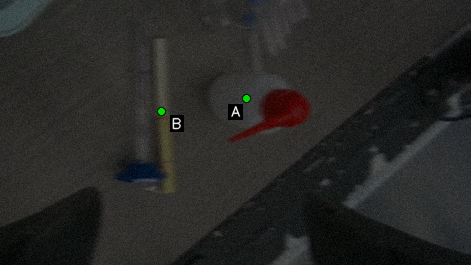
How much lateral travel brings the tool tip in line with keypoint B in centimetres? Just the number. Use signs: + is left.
+4.8
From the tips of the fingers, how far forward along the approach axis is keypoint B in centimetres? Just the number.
20.0
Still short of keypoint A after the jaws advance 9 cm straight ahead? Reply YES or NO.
YES
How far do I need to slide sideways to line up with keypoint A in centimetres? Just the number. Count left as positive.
-4.0
